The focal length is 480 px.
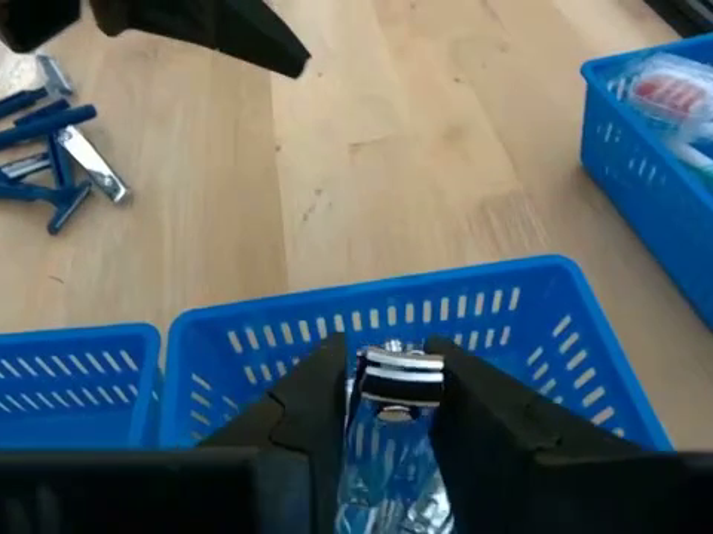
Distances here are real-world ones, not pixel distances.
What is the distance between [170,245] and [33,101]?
0.672 feet

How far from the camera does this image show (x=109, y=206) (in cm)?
29.4

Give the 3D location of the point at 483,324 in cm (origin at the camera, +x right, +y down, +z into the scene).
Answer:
(5.2, 2.4, 20.1)

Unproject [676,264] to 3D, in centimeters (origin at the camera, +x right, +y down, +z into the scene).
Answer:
(14.8, -0.1, 22.8)

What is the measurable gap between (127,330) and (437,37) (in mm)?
325

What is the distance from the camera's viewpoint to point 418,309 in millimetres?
190

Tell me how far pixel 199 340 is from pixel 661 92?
23.7cm

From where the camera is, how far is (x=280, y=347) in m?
0.195

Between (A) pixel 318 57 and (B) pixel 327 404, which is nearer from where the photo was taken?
(B) pixel 327 404

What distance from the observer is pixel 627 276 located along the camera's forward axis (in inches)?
9.65

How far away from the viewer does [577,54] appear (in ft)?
1.168

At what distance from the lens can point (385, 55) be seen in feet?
1.216

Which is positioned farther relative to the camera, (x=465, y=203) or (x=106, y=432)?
(x=465, y=203)

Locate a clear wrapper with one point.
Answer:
[395,384]

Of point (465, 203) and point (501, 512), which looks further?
point (465, 203)

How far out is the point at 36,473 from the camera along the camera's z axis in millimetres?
34

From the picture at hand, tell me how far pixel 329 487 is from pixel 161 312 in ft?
0.659

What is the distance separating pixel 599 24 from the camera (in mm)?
377
